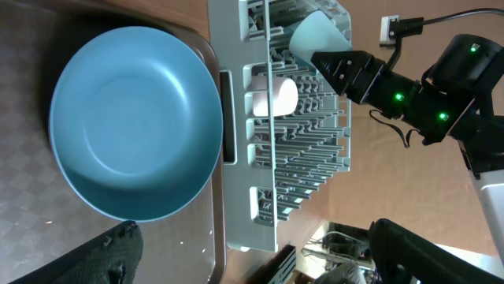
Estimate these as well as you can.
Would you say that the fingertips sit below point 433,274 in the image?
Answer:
No.
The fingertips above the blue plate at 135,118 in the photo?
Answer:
No.
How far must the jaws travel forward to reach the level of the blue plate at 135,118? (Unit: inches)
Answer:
8.3 inches ahead.
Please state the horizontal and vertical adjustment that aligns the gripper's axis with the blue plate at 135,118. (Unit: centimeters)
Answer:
You'd move 13.9 centimeters left and 3.5 centimeters down.
